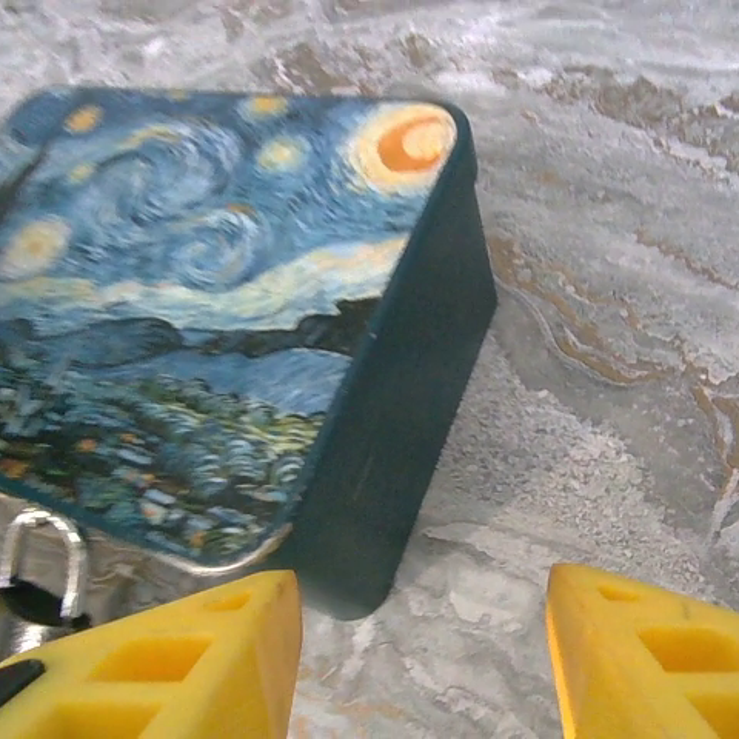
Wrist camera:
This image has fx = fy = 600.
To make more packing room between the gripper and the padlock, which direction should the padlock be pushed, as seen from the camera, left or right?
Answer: Left.
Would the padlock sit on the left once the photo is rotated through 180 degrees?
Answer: No.
